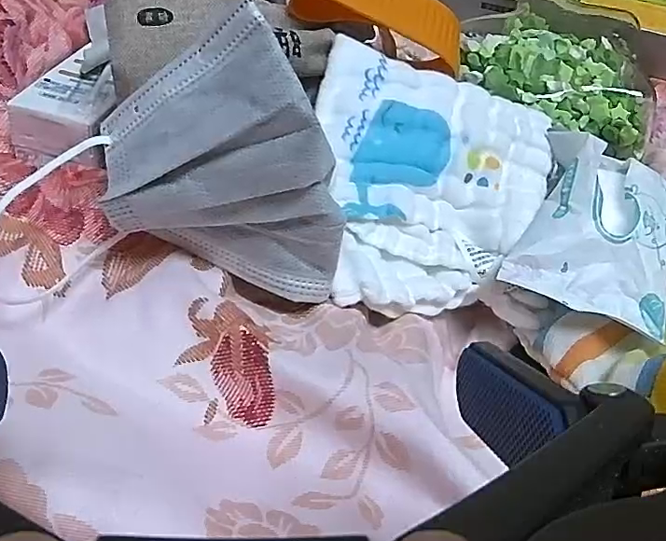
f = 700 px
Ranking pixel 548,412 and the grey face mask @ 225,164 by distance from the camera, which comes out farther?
the grey face mask @ 225,164
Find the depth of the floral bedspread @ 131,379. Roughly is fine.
248 millimeters
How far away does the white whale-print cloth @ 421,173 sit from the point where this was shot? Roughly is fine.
306 millimeters
